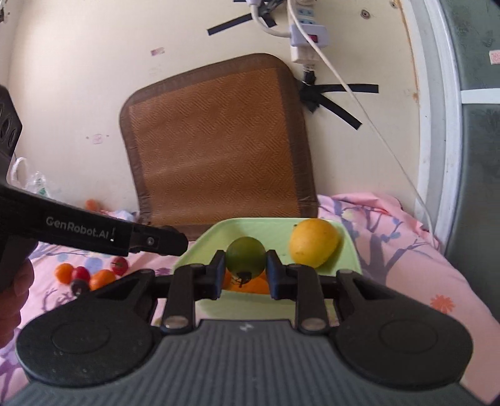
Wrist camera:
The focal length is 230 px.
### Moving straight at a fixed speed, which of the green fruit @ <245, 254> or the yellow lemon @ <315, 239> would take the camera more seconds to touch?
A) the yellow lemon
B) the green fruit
A

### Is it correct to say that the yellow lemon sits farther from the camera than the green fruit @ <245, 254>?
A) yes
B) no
A

